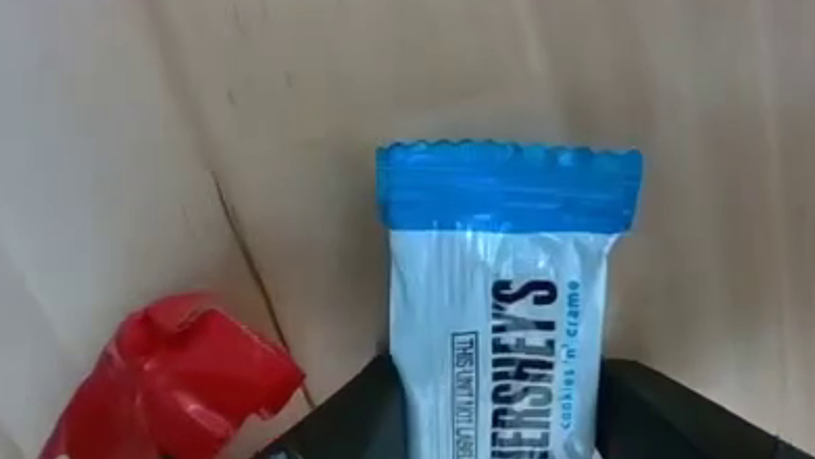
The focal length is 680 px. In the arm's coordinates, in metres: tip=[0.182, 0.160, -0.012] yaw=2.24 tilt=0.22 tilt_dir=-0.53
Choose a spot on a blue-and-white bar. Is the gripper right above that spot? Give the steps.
Blue-and-white bar: pixel (501, 416)
Spot straight below the gripper: (519, 390)
Error right in the picture ≈ -0.001 m
Error up in the picture ≈ 0.006 m (as if seen from straight overhead; perspective puts the point's pixel below the landing spot)
Picture right, in the arm's axes = (cos(yaw), sin(yaw)) = (cos(2.24), sin(2.24)) = (-0.620, 0.784)
Picture up, in the arm's axes = (-sin(yaw), cos(yaw)) = (-0.784, -0.620)
Move = error right × picture right + error up × picture up = -0.001 × (-0.620, 0.784) + 0.006 × (-0.784, -0.620) = (-0.004, -0.005) m
Target = tip + move = (0.182, 0.160) + (-0.004, -0.005) = (0.178, 0.155) m
Distance to move = √((-0.004)² + (-0.005)²) = 0.006 m
Lined up (within 0.02 m)? 0.006 < 0.02, so yes
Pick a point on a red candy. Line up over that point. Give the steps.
Red candy: pixel (149, 428)
Spot straight below the gripper: (519, 390)
Error right in the picture ≈ -0.046 m
Error up in the picture ≈ 0.006 m (as if seen from straight overhead; perspective puts the point's pixel below the landing spot)
Picture right, in the arm's axes = (cos(yaw), sin(yaw)) = (cos(2.24), sin(2.24)) = (-0.620, 0.784)
Picture up, in the arm's axes = (-sin(yaw), cos(yaw)) = (-0.784, -0.620)
Move = error right × picture right + error up × picture up = -0.046 × (-0.620, 0.784) + 0.006 × (-0.784, -0.620) = (0.024, -0.040) m
Target = tip + move = (0.182, 0.160) + (0.024, -0.040) = (0.206, 0.120) m
Distance to move = √(0.024² + (-0.040)²) = 0.047 m
Lined up already (within 0.02 m)? 0.047 ≥ 0.02, so no
